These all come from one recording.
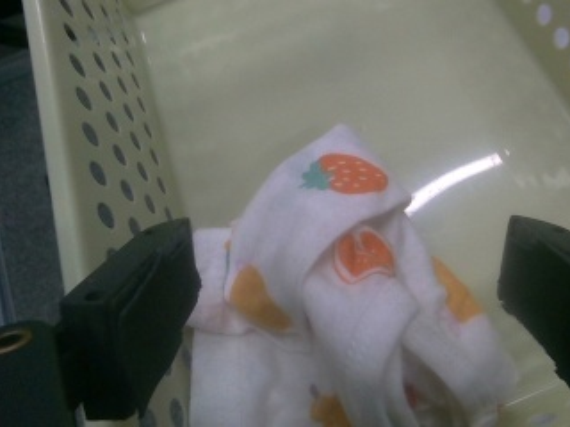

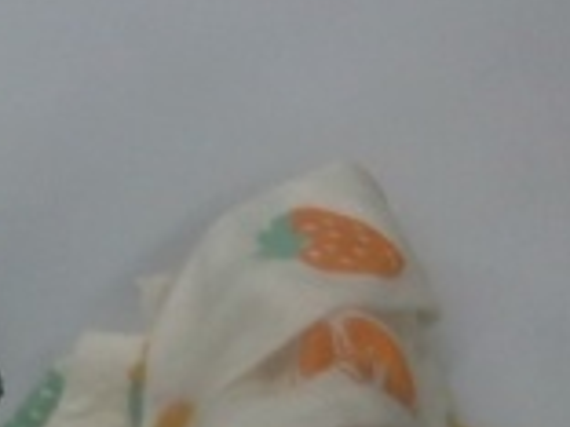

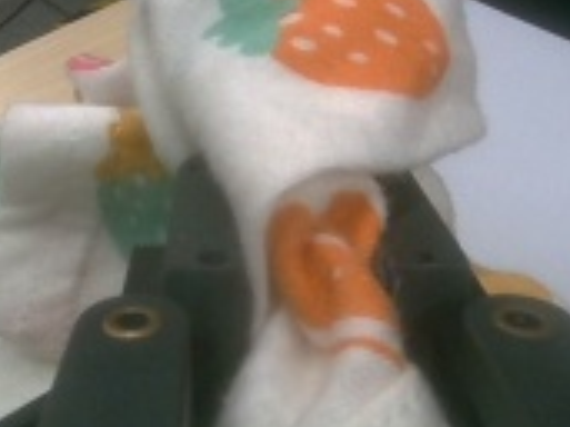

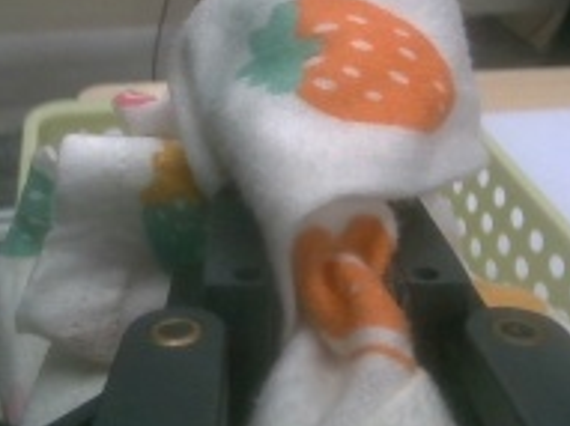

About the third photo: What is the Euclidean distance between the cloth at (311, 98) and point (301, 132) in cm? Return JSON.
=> {"answer_cm": 0.5}
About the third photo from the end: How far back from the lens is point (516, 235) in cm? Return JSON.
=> {"answer_cm": 22.3}
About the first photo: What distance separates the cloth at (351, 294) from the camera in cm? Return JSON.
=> {"answer_cm": 10.9}
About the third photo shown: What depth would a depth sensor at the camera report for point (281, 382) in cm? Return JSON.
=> {"answer_cm": 7.4}
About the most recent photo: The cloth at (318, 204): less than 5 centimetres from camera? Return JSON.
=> {"answer": false}
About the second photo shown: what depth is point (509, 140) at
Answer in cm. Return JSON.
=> {"answer_cm": 24.5}
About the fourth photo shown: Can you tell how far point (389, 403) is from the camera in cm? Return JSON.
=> {"answer_cm": 6.8}
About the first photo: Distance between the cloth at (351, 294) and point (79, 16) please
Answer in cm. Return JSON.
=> {"answer_cm": 15.1}
